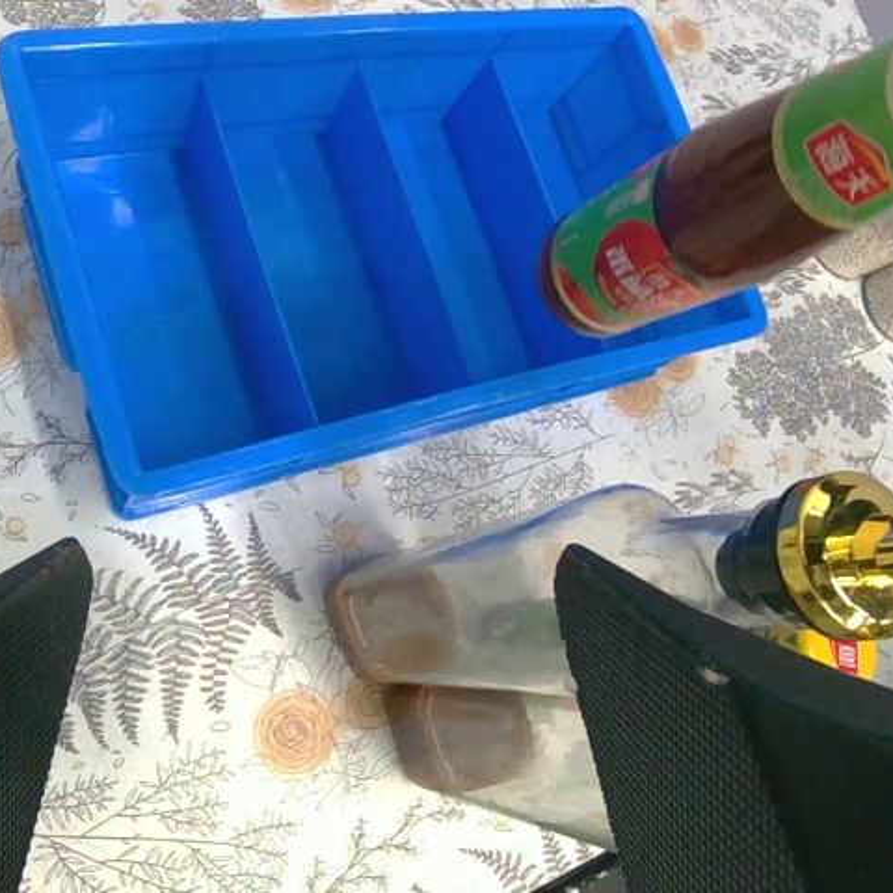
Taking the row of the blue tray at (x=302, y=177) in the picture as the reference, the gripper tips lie below it.
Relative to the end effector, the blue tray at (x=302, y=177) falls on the left.
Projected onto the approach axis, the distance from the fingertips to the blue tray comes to 318 millimeters.
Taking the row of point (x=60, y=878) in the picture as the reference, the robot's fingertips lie above it.
